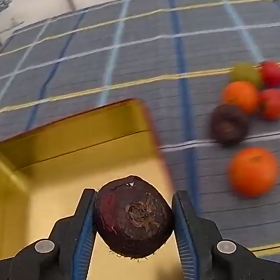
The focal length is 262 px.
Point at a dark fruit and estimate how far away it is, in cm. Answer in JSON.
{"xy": [134, 217], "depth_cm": 10.1}
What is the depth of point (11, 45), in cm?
57.7
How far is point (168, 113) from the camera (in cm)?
28.6
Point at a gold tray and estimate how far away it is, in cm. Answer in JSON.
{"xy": [64, 134], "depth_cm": 25.9}
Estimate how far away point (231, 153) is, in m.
0.231
